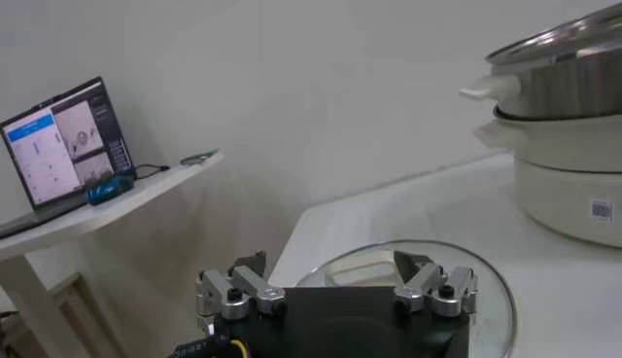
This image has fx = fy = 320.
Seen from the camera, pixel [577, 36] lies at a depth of 0.28 meters.
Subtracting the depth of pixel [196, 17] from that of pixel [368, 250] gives -0.22 meters.
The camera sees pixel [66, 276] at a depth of 1.05 meters.
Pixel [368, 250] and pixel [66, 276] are 1.09 meters apart.
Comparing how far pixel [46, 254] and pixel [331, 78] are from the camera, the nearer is pixel [331, 78].
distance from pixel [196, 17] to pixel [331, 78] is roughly 0.34 meters
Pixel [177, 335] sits 1.04 meters from the camera.
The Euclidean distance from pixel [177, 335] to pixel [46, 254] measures 0.51 meters.
